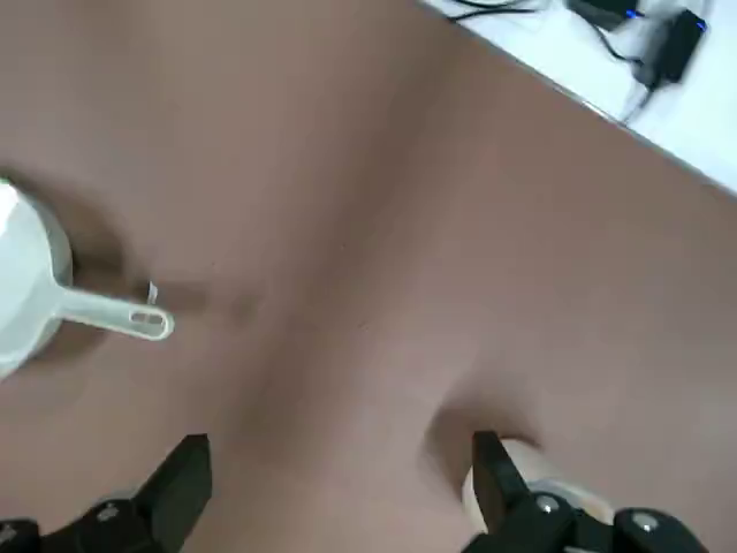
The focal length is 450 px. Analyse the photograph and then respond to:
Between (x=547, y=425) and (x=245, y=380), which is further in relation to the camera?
(x=547, y=425)

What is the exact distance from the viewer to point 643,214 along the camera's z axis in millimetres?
592

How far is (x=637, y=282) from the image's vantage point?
1.972 ft

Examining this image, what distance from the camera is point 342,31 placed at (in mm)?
523

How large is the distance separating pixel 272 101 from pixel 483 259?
0.320 m

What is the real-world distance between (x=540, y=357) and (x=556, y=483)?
0.549 ft

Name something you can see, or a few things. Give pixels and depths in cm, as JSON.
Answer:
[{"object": "dustpan handle", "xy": [109, 315], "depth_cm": 49.8}, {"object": "paper", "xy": [151, 294], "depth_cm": 51.8}]

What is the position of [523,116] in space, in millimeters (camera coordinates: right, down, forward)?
(193, -204, 559)

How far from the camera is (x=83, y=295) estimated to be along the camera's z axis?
483 mm

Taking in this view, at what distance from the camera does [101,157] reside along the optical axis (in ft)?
1.635

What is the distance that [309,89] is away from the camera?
0.523 metres

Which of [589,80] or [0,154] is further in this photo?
[589,80]

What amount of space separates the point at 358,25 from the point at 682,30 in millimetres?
392

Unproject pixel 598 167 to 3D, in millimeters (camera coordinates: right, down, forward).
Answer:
(298, -145, 578)

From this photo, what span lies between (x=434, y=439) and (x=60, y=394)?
0.455 meters

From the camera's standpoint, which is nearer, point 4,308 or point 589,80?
point 4,308

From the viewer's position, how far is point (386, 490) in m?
0.577

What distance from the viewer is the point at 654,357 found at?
0.615 meters
